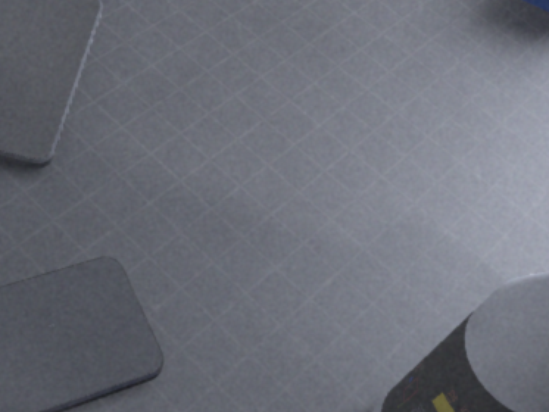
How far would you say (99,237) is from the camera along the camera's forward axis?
443mm

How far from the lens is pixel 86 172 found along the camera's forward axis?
465 millimetres

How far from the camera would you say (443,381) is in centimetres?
35.5

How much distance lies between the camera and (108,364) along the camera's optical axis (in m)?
0.395

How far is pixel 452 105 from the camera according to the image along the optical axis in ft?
1.882

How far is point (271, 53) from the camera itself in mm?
558

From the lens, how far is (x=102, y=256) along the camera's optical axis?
0.430 meters

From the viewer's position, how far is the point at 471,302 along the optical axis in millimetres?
486

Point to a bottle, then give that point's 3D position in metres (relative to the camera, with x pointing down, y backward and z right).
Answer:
(524, 362), at (0.057, -0.315, 0.089)
